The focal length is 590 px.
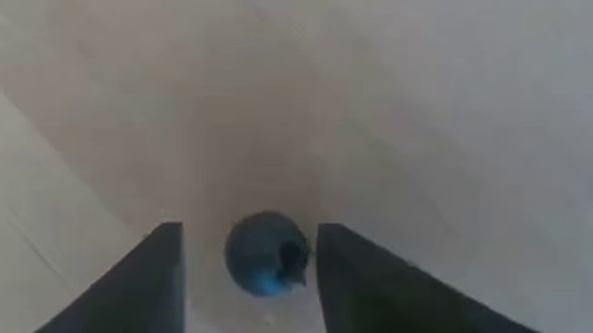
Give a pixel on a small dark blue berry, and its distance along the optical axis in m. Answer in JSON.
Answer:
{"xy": [264, 252], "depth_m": 0.106}

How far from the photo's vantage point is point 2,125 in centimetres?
10.4

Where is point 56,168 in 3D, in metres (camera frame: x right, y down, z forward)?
(-0.045, 0.000, 0.106)

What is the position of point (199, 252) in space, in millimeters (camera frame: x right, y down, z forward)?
(-18, 16, 109)

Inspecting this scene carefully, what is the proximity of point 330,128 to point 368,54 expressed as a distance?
0.046ft

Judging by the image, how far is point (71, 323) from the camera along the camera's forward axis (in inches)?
2.53

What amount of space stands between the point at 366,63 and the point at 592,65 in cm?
3.6

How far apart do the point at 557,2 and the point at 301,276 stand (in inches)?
2.47

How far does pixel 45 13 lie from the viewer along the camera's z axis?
10.1cm

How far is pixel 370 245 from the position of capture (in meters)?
0.096

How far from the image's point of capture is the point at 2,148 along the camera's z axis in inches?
4.14

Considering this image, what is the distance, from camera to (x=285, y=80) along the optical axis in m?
0.103

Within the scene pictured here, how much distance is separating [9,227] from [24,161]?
1.4 cm

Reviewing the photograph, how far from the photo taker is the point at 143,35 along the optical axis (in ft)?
0.334

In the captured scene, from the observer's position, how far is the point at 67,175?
0.106 m
